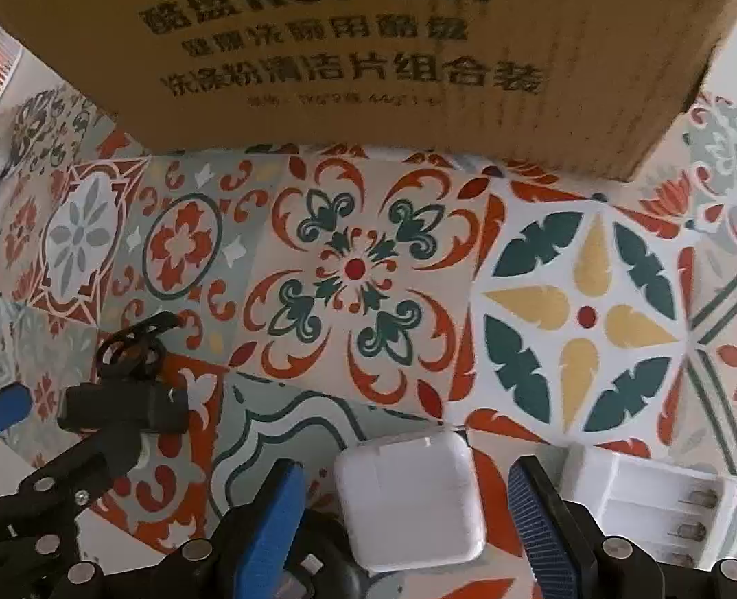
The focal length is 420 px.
Prompt: Estimate the true distance between the surface at (469,230) and the surface at (416,151). Round it. Tell me briefly.
Response: Approximately 4 cm.

Prompt: what is distance between the surface at (219,307) and the surface at (228,283)
Round it. Tell me briefly.
Response: About 1 cm.

Prompt: What's the z-distance of the surface at (469,230) from the camera? Round it. Tell me briefly.
Response: Estimated at 16 cm.

Prompt: What is the distance between the camera and the surface at (377,534)? Round it. Answer in a sentence.
Response: I'd estimate 12 cm.

Prompt: How much is the distance from the surface at (329,276) to the surface at (142,153)? Round it. Tell me briefly.
Response: approx 15 cm

Prompt: Of the two, the surface at (219,307) and the surface at (142,153), which one is farther back? Answer in a sentence.
Response: The surface at (142,153) is deeper.

Prompt: 9.9 cm — is the surface at (416,151) closer than that to the camera? Reply YES or NO.
Response: NO

